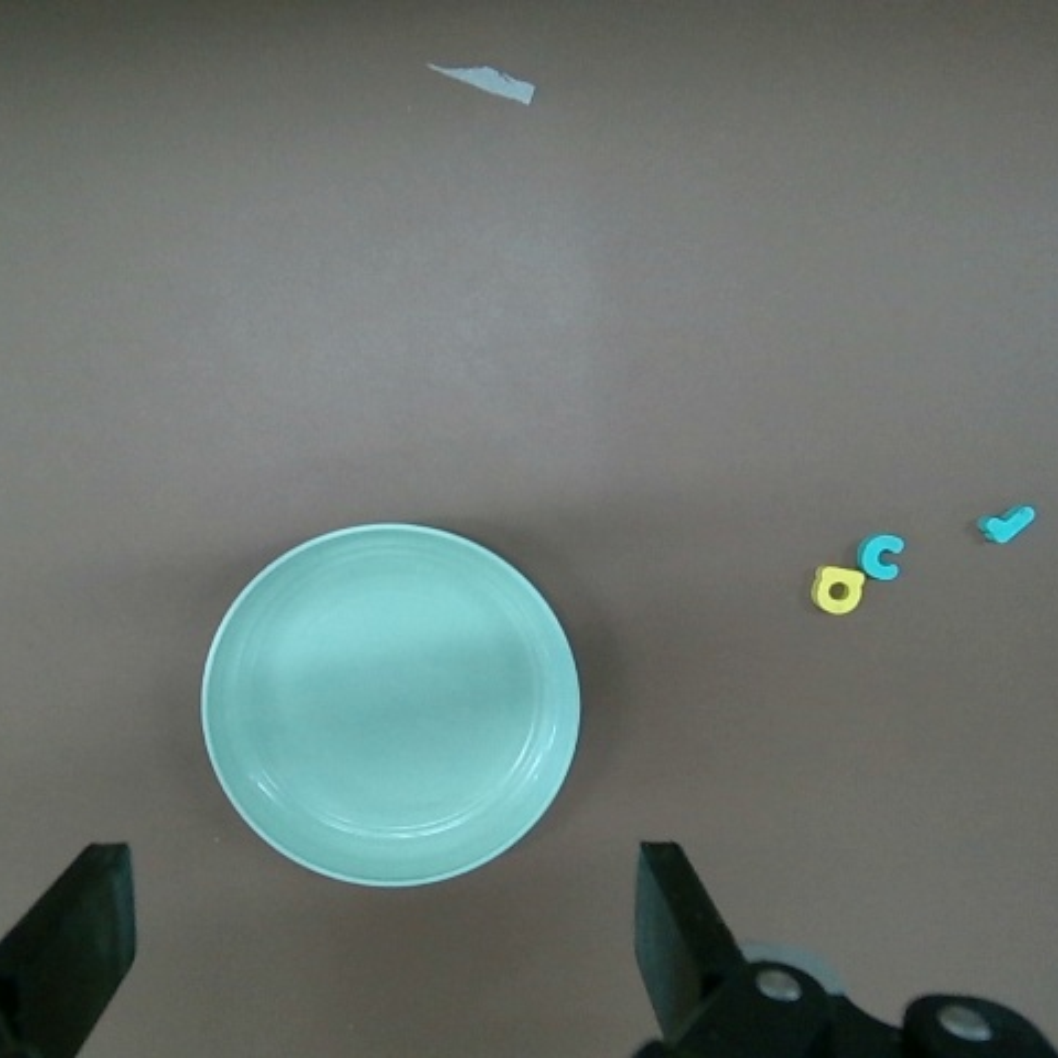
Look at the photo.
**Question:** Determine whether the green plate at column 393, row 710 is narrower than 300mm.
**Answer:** Yes.

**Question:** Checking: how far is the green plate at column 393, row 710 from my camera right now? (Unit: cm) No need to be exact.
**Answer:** 47cm.

